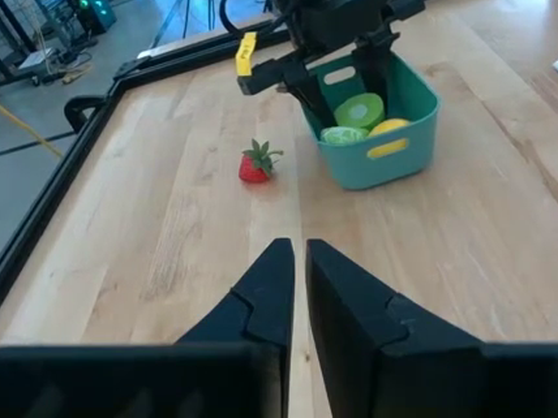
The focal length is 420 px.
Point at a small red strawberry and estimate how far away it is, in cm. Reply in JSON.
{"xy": [257, 164], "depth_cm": 40.6}
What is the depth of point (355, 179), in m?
0.355
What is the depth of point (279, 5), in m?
0.370
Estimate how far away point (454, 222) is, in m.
0.311
